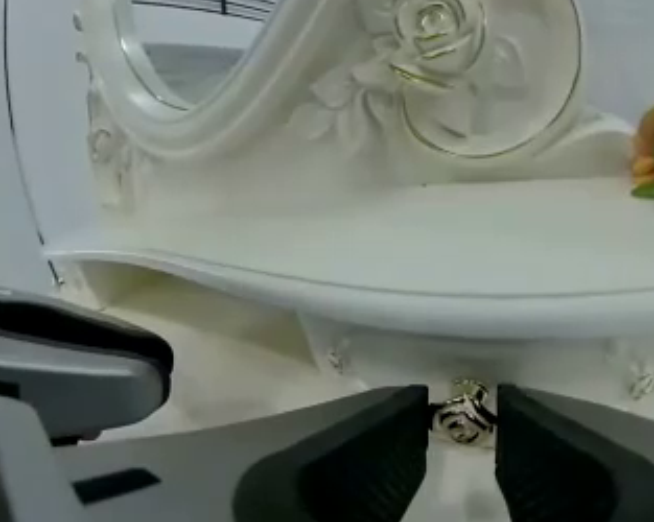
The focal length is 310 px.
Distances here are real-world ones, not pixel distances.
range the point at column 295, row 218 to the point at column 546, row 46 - 17 cm
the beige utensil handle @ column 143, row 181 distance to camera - not in frame
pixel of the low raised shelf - column 421, row 257
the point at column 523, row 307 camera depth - 6 cm
